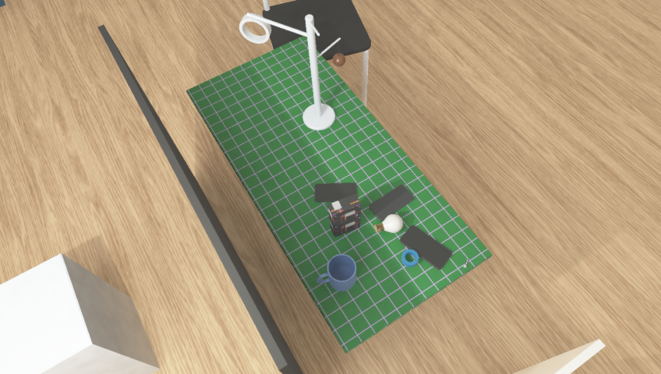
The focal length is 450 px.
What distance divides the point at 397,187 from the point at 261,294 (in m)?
0.851

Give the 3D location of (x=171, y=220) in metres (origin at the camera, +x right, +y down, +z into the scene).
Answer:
(-0.769, 0.164, 2.177)

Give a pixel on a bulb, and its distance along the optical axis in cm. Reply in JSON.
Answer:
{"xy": [390, 224], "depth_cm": 139.6}

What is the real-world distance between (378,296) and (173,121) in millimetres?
1656

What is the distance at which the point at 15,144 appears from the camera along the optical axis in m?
2.437

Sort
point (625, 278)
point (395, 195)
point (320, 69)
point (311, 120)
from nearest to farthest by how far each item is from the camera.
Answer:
point (395, 195) < point (311, 120) < point (320, 69) < point (625, 278)

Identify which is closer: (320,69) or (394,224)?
(394,224)

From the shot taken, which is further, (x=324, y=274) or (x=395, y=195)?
(x=395, y=195)

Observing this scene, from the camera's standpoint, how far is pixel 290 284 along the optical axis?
2.000m

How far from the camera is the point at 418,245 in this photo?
1407 millimetres

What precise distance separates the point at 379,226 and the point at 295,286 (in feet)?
2.416

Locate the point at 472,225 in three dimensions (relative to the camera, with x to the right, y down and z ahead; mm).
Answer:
(663, 180, 2104)

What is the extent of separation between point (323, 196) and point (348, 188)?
8.9cm

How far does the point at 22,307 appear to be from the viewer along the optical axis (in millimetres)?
1421

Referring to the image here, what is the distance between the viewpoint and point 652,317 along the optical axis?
187.2 cm

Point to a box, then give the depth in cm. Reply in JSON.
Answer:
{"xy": [344, 215], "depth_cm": 132.7}

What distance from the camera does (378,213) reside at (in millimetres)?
1464

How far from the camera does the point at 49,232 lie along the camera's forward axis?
217.2cm

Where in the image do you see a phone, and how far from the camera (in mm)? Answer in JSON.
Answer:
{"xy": [334, 192], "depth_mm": 1510}

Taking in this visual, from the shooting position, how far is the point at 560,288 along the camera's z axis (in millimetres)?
1945
